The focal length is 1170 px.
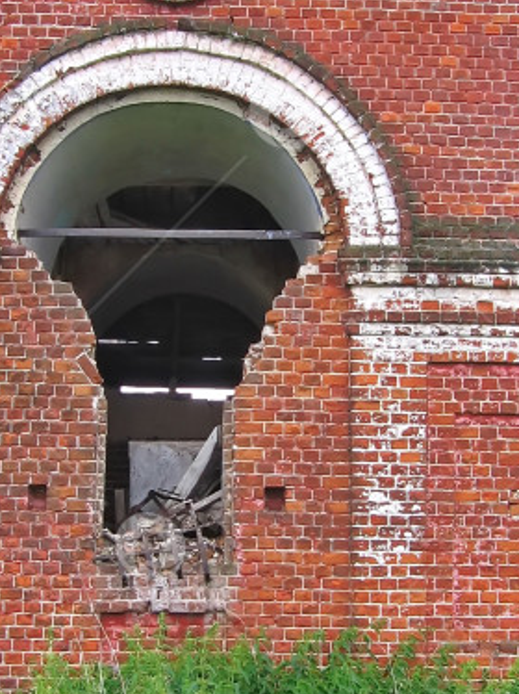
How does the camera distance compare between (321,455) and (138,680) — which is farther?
(321,455)

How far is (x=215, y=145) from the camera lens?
8557 millimetres

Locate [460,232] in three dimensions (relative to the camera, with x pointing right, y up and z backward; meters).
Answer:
(1.28, 0.72, -7.52)

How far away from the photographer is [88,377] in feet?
24.1

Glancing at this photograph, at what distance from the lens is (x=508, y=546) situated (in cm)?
716

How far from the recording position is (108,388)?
41.3 ft

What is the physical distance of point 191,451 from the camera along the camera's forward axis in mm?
9999

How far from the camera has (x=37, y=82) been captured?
762cm

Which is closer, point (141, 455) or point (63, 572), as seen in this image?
point (63, 572)

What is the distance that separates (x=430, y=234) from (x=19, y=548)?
323 centimetres

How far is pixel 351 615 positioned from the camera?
7.03m

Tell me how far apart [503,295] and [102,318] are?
5.39 meters

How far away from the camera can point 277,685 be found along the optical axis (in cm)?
650

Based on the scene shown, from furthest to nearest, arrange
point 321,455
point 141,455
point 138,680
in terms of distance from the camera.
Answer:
1. point 141,455
2. point 321,455
3. point 138,680

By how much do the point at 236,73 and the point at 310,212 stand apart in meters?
1.05

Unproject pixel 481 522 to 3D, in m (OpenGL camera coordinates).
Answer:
(1.37, -1.08, -7.18)

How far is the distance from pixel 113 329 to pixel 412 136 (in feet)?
18.3

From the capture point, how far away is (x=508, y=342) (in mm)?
7424

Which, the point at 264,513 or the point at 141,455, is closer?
the point at 264,513

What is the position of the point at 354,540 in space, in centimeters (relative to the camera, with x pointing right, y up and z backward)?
(58, -118, -709)

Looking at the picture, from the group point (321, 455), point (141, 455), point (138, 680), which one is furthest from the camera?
point (141, 455)

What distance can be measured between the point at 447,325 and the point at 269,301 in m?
3.52

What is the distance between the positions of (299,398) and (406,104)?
2.05 m
